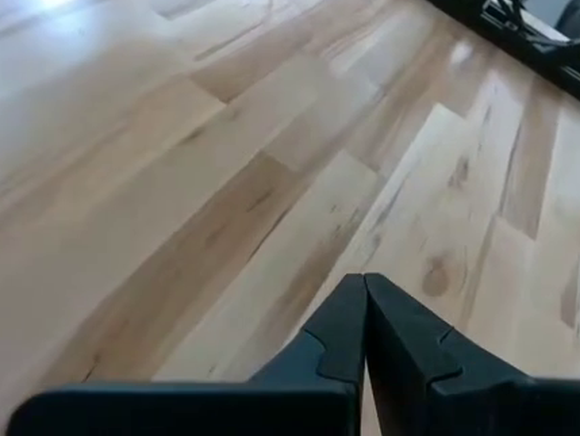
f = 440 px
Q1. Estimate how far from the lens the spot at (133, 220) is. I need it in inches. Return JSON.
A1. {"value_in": 10.2}

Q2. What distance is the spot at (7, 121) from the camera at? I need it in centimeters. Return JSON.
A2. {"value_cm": 27.1}

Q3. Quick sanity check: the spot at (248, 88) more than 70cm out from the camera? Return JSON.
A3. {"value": false}

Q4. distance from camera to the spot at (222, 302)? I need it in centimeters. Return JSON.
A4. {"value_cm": 24.4}

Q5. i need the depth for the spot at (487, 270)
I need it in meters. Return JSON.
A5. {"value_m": 0.317}

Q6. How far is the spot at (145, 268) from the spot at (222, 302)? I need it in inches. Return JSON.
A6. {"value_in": 1.8}

